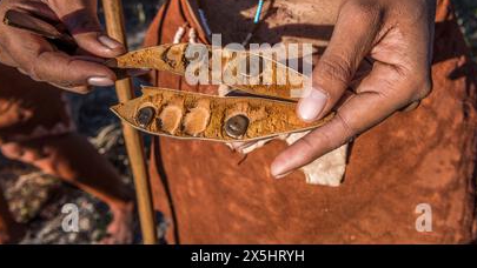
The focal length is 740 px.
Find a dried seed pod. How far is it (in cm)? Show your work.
Location: (214, 115)
Edges: (111, 108), (330, 118)
Apparent size = √((330 - 111)² + (118 - 108)²) = 219 px
True size ≈ 13.0 cm
Distance from the camera = focal length · true size / apparent size = 740 · 13.0 / 219 = 43.9 cm
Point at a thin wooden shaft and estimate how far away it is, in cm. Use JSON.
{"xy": [125, 94], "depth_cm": 58.2}
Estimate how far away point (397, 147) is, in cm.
50.0
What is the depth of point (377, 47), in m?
0.418
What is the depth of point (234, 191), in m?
0.552
